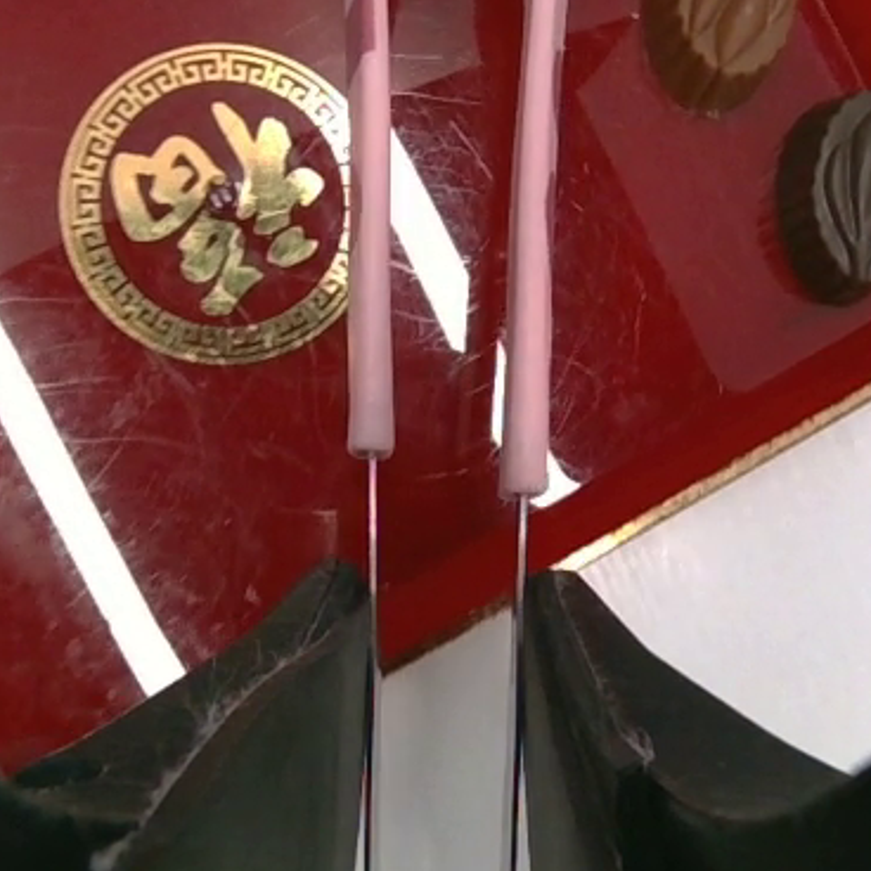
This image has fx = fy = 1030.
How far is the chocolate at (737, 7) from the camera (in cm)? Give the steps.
Physical size: about 2.5 cm
Endpoints: (644, 7), (796, 7)
Size in pixels = 796 - 644 = 152 px
Depth = focal length * physical size / size in pixels = 1030 * 2.5 / 152 = 16.9 cm
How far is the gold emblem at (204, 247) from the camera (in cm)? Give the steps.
Physical size: about 5.4 cm
Endpoints: (204, 46), (204, 360)
Size in pixels = 360 - 46 = 314 px
Depth = focal length * physical size / size in pixels = 1030 * 5.4 / 314 = 17.7 cm
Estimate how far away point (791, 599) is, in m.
0.188
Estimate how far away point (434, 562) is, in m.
0.181
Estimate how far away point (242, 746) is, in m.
0.080
